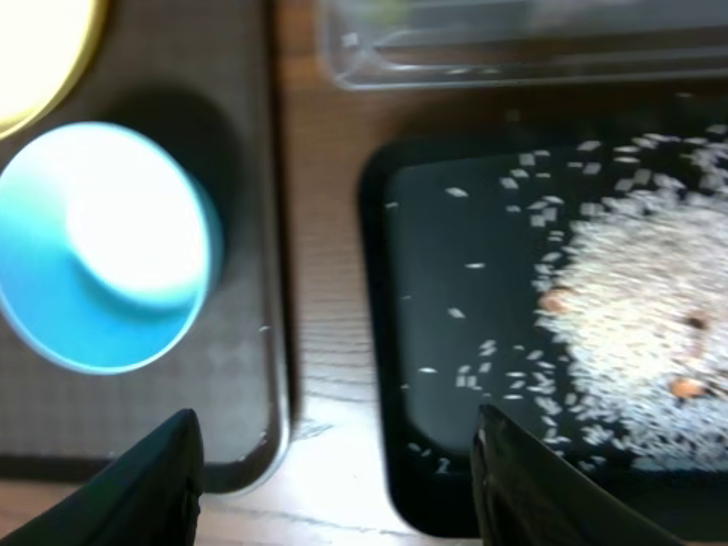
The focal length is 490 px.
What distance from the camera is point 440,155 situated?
0.25m

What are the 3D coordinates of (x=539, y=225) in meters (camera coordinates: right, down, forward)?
(0.085, -0.023, 0.247)

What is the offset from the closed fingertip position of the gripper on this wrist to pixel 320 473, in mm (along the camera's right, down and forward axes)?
(-18, 82, 188)

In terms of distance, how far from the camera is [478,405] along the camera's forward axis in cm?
26.3

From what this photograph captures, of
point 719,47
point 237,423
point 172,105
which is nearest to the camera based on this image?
point 719,47

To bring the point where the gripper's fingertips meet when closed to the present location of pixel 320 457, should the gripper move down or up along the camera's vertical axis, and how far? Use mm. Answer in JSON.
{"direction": "down", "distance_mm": 71}

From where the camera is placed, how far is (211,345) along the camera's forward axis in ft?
0.91

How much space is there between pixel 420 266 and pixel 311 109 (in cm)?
9.9

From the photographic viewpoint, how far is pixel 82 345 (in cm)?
24.8

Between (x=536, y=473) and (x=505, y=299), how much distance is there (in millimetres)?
189

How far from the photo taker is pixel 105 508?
0.06 m

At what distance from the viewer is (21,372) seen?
0.29 metres

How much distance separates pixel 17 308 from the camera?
0.775 feet

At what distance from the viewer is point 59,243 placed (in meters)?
0.26

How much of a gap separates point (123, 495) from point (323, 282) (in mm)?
204

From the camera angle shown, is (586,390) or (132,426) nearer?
(586,390)

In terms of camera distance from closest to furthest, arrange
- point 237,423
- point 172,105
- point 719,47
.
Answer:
point 719,47 < point 172,105 < point 237,423

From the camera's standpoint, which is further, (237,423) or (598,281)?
(237,423)

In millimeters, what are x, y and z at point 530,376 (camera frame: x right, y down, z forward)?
(84, 53, 257)

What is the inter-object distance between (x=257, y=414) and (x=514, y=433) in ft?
0.73

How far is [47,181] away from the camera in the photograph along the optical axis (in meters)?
0.24

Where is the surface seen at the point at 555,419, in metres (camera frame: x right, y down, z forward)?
(0.097, 0.075, 0.259)

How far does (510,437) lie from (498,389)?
0.615 feet

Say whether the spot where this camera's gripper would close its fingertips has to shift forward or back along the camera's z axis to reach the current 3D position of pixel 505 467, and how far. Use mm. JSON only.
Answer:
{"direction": "back", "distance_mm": 19}

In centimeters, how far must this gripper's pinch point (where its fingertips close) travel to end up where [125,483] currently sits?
3.9

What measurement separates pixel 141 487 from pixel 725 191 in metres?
0.27
